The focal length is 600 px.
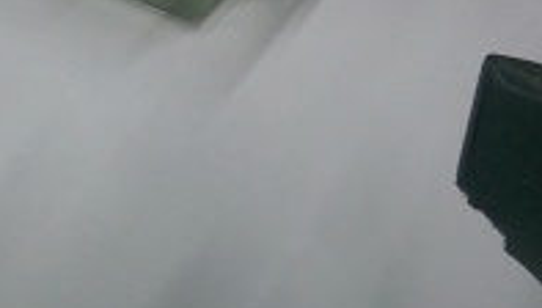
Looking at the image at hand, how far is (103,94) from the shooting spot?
0.557ft

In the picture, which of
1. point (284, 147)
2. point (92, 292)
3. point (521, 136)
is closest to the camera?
point (521, 136)

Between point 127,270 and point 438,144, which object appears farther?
point 438,144

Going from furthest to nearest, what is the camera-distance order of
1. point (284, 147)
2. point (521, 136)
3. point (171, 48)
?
point (171, 48) > point (284, 147) > point (521, 136)

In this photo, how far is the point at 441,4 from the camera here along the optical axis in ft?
0.66

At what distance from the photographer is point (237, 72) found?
17.8 centimetres

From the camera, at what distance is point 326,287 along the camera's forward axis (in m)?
0.14

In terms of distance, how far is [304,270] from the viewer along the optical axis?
142mm

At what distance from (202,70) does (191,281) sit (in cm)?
6.7

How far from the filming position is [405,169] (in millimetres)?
161

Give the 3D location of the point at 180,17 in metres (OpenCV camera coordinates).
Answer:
(-0.030, -0.045, 0.191)

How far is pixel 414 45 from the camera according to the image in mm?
188

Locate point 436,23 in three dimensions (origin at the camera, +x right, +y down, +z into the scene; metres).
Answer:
(0.050, -0.041, 0.195)

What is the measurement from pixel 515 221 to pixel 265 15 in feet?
0.40

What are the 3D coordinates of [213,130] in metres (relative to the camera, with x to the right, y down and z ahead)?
(-0.016, -0.006, 0.164)

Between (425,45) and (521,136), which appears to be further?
(425,45)

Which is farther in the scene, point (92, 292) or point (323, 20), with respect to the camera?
point (323, 20)

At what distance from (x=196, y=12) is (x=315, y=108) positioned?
0.05 meters

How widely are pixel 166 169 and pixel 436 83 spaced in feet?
0.26

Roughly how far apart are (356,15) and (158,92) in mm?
69

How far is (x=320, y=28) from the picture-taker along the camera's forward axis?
0.19 meters

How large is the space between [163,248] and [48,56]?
78mm

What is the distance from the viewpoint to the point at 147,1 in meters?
0.19
